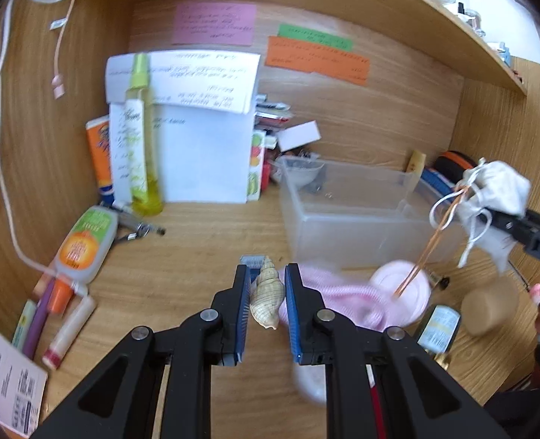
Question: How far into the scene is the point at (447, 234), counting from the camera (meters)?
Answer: approximately 0.23 meters

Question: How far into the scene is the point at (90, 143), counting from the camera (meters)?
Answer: approximately 0.23 meters

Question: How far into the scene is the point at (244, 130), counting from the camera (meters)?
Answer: approximately 0.29 meters

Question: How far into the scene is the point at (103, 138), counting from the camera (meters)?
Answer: approximately 0.24 meters

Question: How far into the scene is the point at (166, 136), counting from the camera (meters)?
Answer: approximately 0.28 meters

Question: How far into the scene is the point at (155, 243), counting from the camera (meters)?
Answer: approximately 0.25 meters

